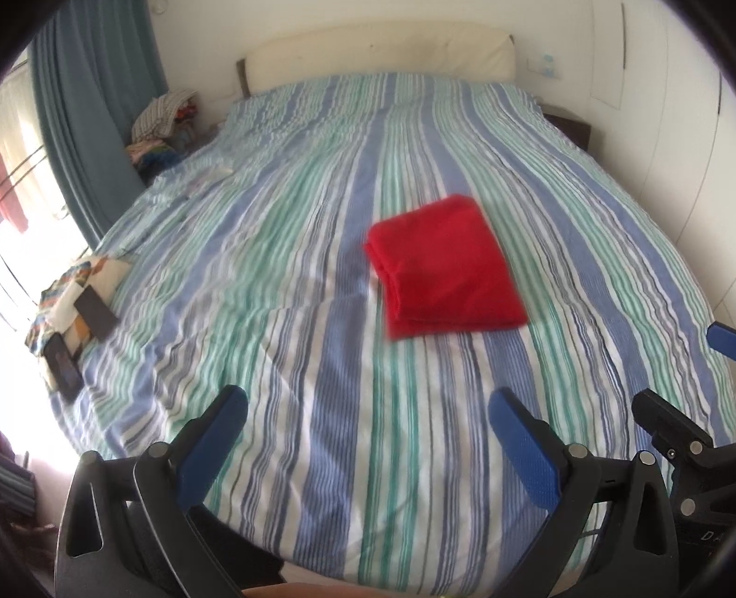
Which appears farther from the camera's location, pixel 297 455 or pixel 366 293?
pixel 366 293

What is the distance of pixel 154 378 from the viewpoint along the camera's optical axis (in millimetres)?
336

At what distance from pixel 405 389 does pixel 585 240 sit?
0.44m

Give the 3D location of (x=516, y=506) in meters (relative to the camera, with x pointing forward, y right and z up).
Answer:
(0.201, 0.148, -0.204)

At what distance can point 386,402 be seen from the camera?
0.983 ft

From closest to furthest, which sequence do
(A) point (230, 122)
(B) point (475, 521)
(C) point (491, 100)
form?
(B) point (475, 521) → (C) point (491, 100) → (A) point (230, 122)

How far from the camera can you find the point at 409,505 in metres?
0.22

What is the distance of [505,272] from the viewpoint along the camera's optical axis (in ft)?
1.18

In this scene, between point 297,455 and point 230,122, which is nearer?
point 297,455

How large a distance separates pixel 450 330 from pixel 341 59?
1688mm

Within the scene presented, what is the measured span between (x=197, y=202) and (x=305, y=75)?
3.949 ft

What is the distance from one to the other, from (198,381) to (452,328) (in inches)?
13.60

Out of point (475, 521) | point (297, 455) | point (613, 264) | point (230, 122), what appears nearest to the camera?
point (475, 521)

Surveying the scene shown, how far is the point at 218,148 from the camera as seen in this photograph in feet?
3.69

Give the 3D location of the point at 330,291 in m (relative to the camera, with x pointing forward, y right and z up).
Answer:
(0.416, -0.054, 0.011)

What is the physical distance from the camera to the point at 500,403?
0.325 feet

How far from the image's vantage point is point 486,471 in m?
0.23

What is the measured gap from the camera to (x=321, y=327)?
0.38 metres

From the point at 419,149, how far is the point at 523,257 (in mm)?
512

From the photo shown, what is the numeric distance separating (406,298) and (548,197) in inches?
17.76

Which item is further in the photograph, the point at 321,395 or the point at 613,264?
the point at 613,264

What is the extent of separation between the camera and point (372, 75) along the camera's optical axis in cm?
123.3

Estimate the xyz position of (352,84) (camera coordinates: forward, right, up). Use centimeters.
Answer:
(123.1, -7.9, 115.2)
